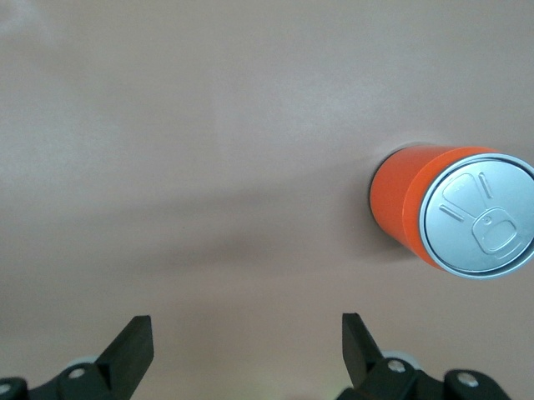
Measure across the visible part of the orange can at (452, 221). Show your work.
Real span: about 16.9 cm
Opposite edges: (452, 147), (452, 272)
Apparent span = 272 - 147 = 125 px
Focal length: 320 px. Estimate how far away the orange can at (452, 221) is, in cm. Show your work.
Depth = focal length * real span / apparent span = 320 * 16.9 / 125 = 43.3 cm
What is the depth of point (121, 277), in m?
0.659
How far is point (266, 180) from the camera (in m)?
0.613
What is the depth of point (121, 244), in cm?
64.6
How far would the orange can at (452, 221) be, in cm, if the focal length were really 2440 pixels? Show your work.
Depth = focal length * real span / apparent span = 2440 * 16.9 / 125 = 329.9 cm
